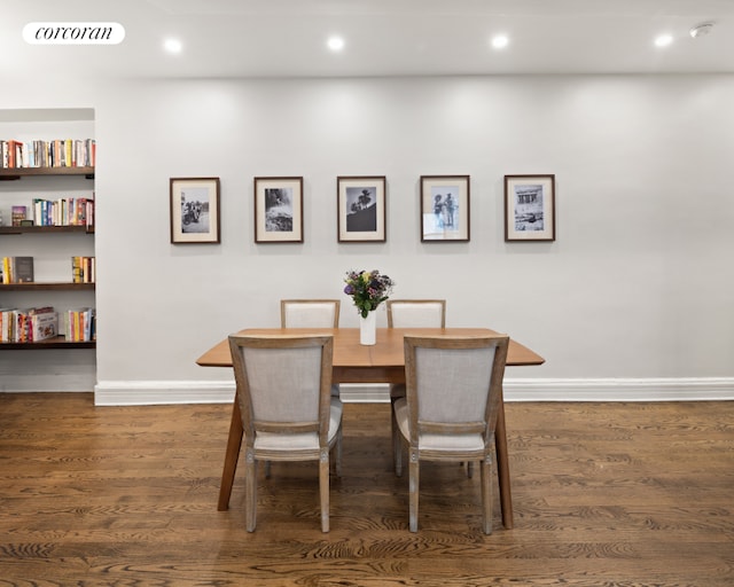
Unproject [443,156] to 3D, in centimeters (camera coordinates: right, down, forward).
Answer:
(69, -124, 375)

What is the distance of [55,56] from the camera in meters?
3.32

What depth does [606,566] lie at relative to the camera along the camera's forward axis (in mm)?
1693

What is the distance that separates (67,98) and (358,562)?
445 cm

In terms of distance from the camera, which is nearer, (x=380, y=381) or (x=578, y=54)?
(x=380, y=381)

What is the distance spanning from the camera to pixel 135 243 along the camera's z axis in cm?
378

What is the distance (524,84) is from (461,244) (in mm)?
1544

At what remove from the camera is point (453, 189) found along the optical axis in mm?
3744

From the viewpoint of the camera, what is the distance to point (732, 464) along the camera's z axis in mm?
2541

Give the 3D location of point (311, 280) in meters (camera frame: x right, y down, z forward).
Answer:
(-0.51, -0.12, 3.80)

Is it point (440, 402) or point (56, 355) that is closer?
point (440, 402)

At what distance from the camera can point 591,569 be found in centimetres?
168

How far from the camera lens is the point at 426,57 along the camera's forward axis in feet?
11.1

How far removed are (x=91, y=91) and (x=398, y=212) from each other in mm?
2980

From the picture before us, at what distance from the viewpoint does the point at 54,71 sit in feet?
11.9

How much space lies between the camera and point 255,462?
191 cm

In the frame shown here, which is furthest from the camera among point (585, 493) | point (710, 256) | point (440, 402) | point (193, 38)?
point (710, 256)

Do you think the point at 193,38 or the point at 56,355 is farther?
the point at 56,355

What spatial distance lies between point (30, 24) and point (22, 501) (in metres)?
3.12

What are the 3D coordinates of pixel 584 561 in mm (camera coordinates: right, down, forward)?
(904, 1113, 1727)

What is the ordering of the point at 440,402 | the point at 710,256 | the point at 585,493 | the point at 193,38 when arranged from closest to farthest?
the point at 440,402, the point at 585,493, the point at 193,38, the point at 710,256

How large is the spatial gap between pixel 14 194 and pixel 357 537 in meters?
4.50

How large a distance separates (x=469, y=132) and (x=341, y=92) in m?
1.21
